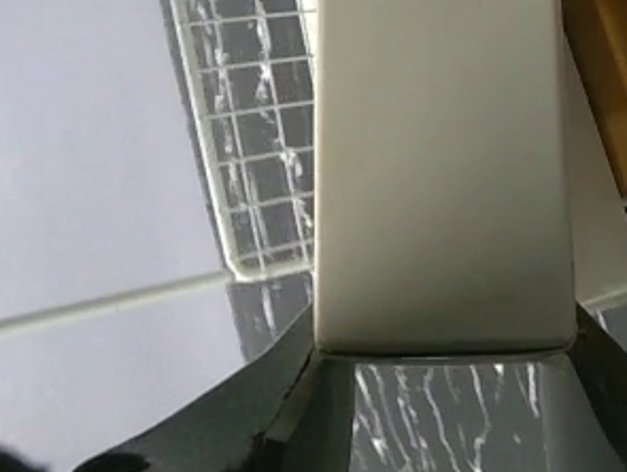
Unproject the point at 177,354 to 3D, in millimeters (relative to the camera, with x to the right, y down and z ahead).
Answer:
(-107, 94, 709)

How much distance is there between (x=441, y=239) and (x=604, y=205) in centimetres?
7.7

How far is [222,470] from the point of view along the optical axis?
0.210ft

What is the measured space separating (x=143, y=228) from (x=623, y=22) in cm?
58.9

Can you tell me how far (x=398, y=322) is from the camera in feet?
0.339

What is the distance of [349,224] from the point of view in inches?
4.18

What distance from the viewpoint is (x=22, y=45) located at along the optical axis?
0.708 meters

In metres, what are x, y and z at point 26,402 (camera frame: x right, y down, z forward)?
(-0.212, 0.124, 0.681)

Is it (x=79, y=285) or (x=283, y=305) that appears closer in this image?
(x=283, y=305)

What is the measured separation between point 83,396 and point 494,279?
0.631m

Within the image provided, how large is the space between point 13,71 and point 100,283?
183 millimetres

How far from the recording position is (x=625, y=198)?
173mm

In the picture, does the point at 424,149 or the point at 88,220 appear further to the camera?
the point at 88,220

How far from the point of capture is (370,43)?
109 mm

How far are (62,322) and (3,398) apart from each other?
1.618 ft

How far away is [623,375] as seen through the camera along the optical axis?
8.9 centimetres

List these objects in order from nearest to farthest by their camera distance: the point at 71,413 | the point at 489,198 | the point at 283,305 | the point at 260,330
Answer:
the point at 489,198
the point at 283,305
the point at 260,330
the point at 71,413

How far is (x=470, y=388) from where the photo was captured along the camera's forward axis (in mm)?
301

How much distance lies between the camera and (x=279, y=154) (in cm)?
45.1

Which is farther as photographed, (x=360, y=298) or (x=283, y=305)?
(x=283, y=305)

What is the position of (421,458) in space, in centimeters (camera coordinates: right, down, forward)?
(4.7, 9.5, 36.0)

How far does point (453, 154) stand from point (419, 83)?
0.010m

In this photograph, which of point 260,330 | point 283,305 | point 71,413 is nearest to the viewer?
point 283,305
